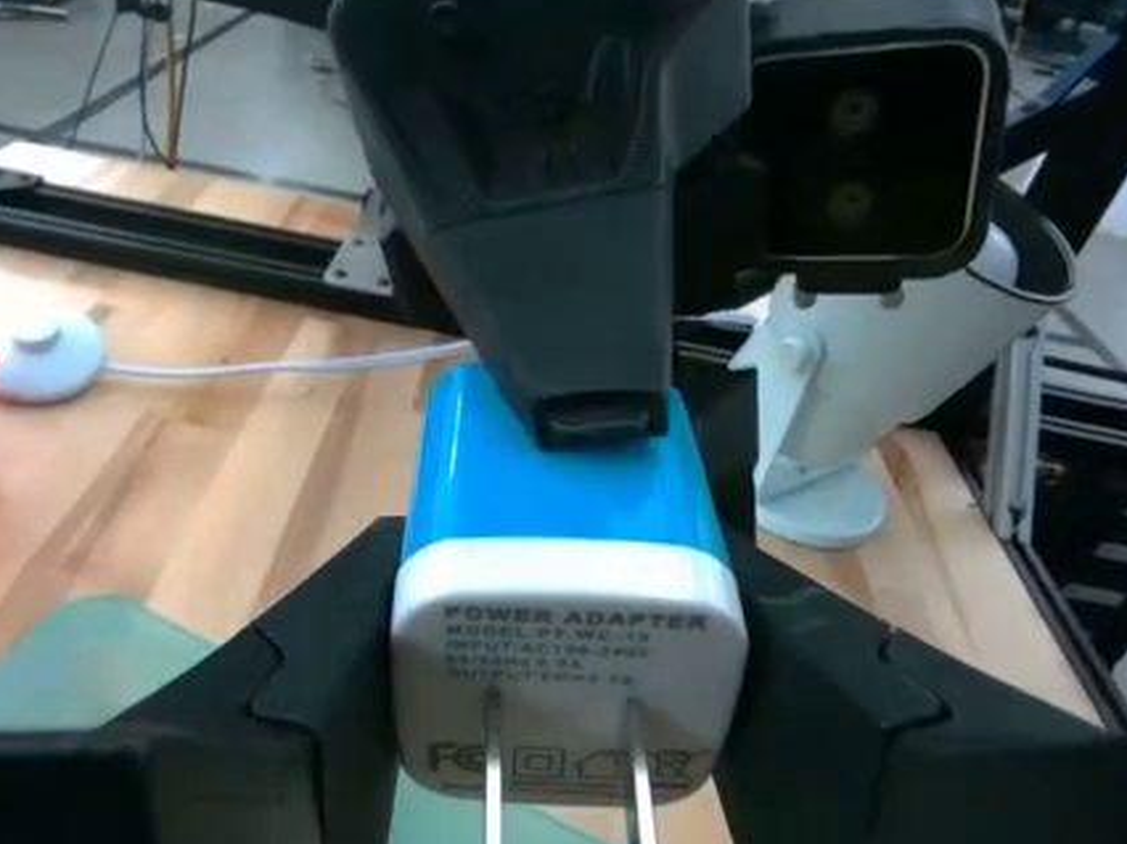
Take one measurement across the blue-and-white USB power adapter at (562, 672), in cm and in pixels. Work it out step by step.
True size ≈ 3.5 cm
Edge pixels: (542, 802), (598, 449)
Apparent size = √((598 - 542)² + (802 - 449)²) = 357 px
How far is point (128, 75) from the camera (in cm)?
333.8
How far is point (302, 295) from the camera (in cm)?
59.4
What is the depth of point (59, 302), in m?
0.550
